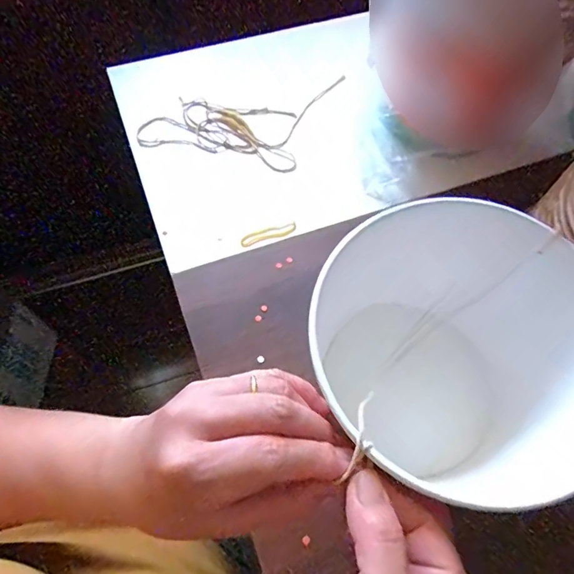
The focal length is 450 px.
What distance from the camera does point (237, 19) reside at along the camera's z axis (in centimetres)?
73.7

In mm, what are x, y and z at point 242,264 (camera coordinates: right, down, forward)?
(-40, -21, 403)

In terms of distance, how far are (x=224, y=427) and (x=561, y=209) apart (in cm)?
29.3

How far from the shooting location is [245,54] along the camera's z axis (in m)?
0.568

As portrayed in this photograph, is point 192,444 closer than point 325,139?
Yes

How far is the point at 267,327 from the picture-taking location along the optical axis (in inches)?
14.69

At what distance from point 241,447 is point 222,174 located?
335mm

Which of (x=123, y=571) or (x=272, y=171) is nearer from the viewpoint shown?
(x=123, y=571)

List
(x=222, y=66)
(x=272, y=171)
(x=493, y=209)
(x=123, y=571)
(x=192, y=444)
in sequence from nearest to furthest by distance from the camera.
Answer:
1. (x=192, y=444)
2. (x=493, y=209)
3. (x=123, y=571)
4. (x=272, y=171)
5. (x=222, y=66)

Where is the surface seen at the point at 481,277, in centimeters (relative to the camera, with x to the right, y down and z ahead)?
(11.9, -0.6, 27.3)

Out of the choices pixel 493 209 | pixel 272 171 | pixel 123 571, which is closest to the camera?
pixel 493 209

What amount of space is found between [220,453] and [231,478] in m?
0.011

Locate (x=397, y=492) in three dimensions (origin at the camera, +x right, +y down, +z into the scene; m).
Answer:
(0.052, 0.097, 0.209)

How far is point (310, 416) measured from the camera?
0.208 meters

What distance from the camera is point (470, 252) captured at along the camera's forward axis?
0.887 ft

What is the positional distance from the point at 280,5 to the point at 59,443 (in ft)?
2.536

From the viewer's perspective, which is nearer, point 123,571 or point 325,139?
point 123,571

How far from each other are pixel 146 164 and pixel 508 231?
353 mm

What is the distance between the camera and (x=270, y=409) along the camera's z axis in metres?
0.199

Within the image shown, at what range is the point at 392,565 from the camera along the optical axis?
0.576 ft

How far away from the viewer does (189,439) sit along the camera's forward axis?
0.187 meters

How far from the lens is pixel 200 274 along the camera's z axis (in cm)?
39.6

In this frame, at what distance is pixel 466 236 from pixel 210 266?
221 millimetres
